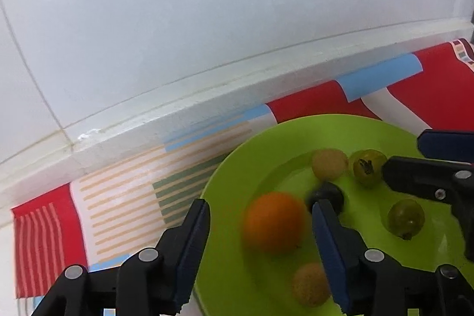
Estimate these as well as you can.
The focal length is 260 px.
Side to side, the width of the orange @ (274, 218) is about 0.038 meters.
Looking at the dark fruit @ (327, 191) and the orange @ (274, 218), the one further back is the dark fruit.
